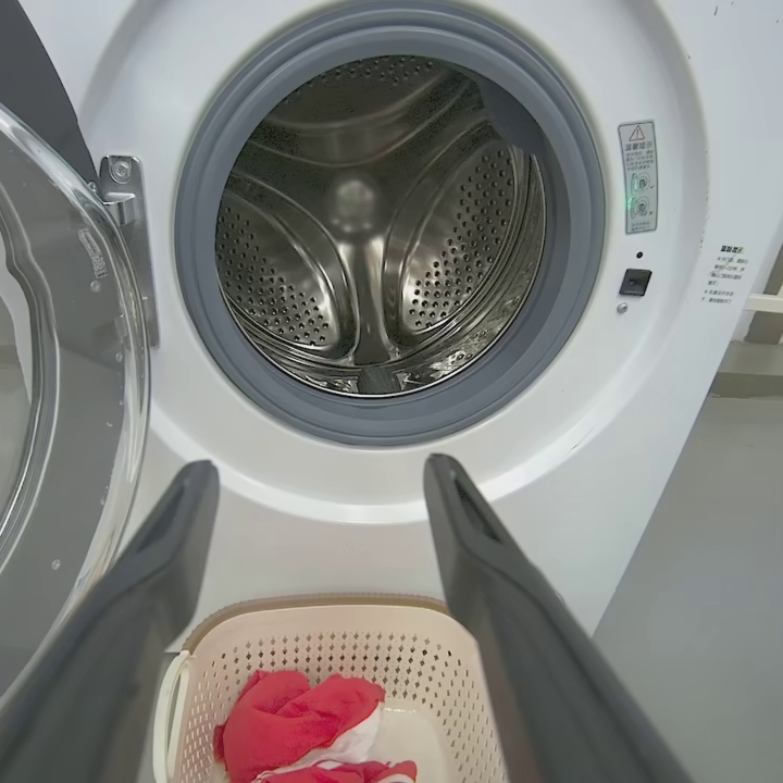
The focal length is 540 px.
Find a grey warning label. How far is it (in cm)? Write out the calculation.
Location: (637, 176)
Opposite edges: (636, 122), (644, 232)
Apparent span = √((644 - 636)² + (232 - 122)²) = 110 px
Real span ≈ 7.8 cm
Depth = focal length · real span / apparent span = 540 · 7.8 / 110 = 38.3 cm
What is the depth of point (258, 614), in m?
0.511
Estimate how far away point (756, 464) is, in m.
0.993
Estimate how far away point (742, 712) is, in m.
0.572
